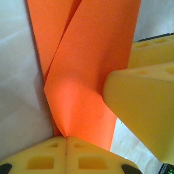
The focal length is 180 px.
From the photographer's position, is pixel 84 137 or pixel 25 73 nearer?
pixel 25 73

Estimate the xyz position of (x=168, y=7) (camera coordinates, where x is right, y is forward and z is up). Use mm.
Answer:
(85, 194, 83)

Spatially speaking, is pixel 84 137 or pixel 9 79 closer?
pixel 9 79

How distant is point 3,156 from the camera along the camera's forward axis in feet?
0.22

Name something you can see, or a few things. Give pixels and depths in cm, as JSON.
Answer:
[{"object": "orange paper", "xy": [94, 61], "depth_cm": 8.4}]

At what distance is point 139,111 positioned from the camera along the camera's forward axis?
0.07 metres

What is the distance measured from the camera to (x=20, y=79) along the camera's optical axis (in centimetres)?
6.7

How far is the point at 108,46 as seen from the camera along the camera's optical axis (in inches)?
3.33

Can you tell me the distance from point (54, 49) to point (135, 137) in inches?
6.36

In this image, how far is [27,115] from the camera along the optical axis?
0.242 feet

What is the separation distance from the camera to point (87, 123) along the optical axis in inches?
3.71

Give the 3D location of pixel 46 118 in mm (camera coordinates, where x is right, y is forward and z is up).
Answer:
(-19, 83, -15)

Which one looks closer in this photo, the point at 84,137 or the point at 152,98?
the point at 152,98

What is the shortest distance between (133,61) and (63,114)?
5.6 cm

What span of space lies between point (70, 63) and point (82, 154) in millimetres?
38

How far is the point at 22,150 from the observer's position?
0.249 feet

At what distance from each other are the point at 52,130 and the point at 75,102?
1.9 centimetres

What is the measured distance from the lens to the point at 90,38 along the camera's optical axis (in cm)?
7.9
